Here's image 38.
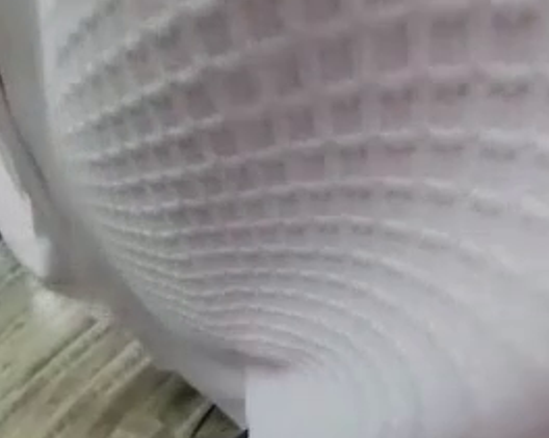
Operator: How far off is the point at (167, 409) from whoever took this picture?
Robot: roughly 663 mm
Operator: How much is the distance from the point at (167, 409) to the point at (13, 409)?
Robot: roughly 548 mm
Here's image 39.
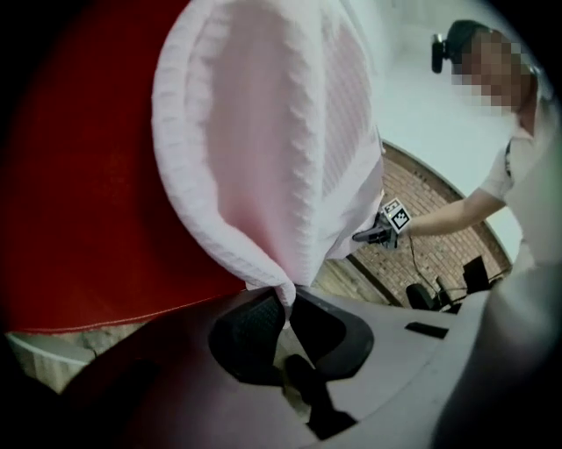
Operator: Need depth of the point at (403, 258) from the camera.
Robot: roughly 1194 mm
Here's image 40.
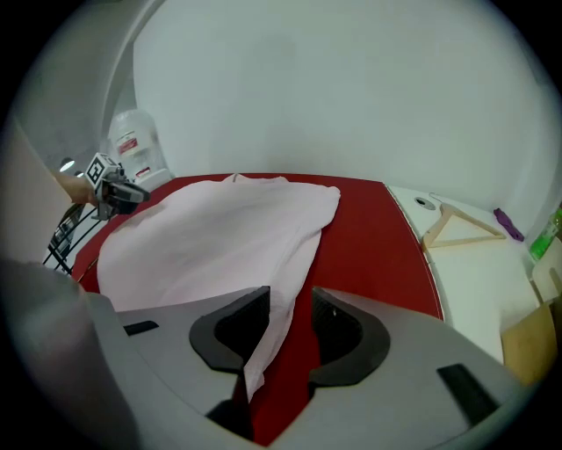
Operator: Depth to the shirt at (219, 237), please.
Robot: roughly 210 mm
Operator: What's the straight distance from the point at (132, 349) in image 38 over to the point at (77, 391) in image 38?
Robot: roughly 204 mm
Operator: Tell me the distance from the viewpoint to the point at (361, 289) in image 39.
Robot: roughly 1209 mm
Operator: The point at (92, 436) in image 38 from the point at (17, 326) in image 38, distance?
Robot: roughly 675 mm
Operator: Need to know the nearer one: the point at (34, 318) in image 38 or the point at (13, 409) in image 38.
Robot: the point at (13, 409) in image 38
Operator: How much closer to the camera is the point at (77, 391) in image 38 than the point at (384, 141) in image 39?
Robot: 430 mm
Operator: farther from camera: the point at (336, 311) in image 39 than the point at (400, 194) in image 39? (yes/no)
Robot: no
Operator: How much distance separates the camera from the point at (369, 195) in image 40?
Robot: roughly 308 mm
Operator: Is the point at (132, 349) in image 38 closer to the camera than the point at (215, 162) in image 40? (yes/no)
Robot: no
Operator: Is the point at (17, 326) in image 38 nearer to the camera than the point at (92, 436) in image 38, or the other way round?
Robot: the point at (92, 436) in image 38
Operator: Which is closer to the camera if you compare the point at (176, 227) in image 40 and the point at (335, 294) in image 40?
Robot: the point at (335, 294) in image 40
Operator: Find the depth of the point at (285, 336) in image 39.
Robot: roughly 572 mm
